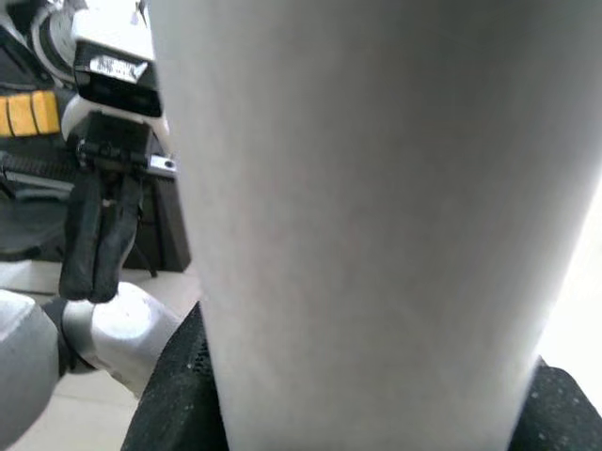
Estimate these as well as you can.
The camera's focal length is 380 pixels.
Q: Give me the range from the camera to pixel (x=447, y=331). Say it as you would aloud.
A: five centimetres
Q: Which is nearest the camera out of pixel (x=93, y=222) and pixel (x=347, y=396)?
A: pixel (x=347, y=396)
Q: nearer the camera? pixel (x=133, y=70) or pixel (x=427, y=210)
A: pixel (x=427, y=210)
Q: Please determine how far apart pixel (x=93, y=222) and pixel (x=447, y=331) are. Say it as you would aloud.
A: twenty centimetres
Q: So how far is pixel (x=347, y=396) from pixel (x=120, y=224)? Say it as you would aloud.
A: twenty centimetres
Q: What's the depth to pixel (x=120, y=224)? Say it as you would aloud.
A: twenty-two centimetres
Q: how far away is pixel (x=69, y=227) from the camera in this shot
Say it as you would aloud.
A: twenty centimetres
